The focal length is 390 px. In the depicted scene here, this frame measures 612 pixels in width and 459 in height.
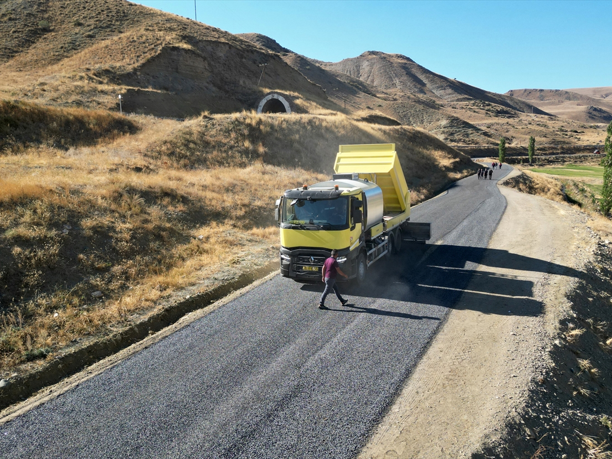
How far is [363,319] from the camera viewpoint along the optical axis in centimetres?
992

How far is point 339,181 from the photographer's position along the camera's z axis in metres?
13.8

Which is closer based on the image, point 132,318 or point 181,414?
point 181,414

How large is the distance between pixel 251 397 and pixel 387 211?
11.4 m

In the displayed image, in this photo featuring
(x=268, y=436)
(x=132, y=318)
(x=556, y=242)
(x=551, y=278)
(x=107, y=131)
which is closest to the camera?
(x=268, y=436)

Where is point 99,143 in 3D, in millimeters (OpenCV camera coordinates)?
(-14770, -6140, 27687)

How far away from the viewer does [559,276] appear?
13.0 metres

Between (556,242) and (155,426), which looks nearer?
(155,426)

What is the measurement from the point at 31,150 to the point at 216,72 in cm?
4031

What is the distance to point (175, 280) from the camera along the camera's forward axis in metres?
12.2

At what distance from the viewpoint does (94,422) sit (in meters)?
6.33

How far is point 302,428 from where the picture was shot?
6125 millimetres

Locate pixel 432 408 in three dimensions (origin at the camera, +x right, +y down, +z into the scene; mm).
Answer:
(2120, 3000, 6560)

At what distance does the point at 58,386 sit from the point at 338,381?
17.7ft

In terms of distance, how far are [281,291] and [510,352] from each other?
6.26m

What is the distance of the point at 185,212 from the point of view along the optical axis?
17872 millimetres

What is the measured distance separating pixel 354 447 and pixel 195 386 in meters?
3.13

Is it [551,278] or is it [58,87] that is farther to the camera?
[58,87]

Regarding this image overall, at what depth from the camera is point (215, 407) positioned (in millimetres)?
6603

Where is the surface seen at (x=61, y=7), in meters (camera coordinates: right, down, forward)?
(-38.61, -35.03, 60.99)

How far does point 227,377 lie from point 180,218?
1100cm

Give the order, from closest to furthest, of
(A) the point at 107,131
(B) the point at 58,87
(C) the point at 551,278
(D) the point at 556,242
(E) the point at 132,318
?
1. (E) the point at 132,318
2. (C) the point at 551,278
3. (D) the point at 556,242
4. (A) the point at 107,131
5. (B) the point at 58,87

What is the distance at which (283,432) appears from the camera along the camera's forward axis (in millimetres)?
6054
